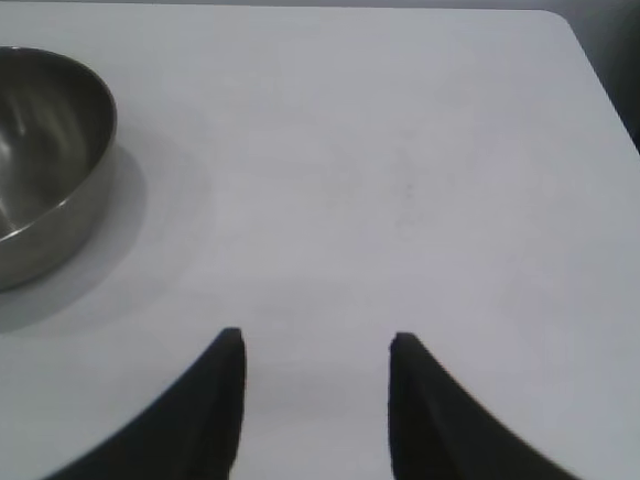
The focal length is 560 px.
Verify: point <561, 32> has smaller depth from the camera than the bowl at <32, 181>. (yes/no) No
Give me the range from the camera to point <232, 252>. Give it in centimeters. 26.9 centimeters
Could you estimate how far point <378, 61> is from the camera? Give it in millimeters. 365 millimeters
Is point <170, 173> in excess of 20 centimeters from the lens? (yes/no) Yes
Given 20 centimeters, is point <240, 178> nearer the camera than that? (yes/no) No
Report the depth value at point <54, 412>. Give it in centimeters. 22.2 centimeters
